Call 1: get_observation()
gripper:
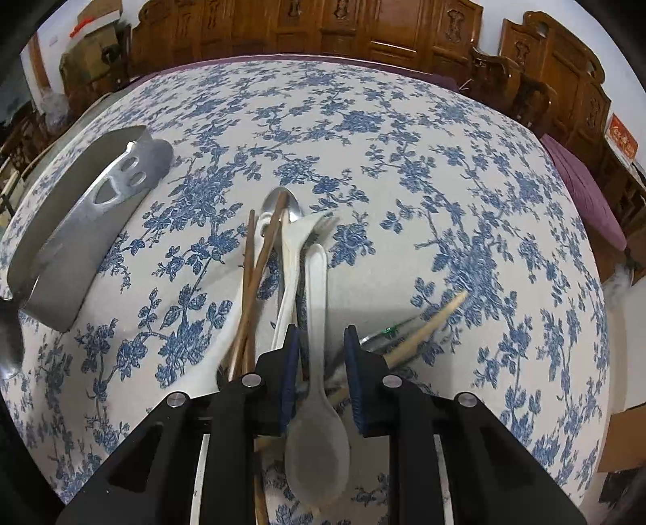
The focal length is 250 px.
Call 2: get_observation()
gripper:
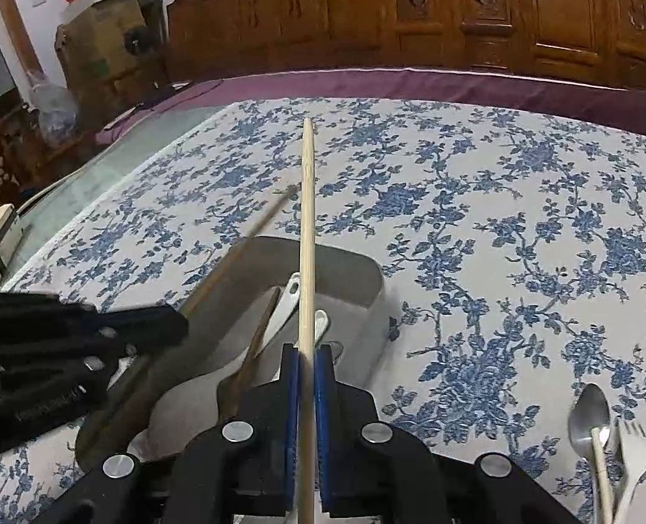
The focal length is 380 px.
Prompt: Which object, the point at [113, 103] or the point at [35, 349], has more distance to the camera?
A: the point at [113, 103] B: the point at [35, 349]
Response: A

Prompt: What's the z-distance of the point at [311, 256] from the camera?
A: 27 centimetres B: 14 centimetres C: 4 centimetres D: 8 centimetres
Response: B

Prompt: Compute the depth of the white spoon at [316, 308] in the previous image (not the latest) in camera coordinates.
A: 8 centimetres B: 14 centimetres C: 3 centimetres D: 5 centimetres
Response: B

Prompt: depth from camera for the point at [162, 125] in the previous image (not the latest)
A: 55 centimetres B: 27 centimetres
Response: B

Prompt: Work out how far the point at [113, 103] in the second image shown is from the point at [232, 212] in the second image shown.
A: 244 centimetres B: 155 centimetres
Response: B

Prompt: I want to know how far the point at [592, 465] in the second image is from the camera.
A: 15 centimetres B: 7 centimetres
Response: A

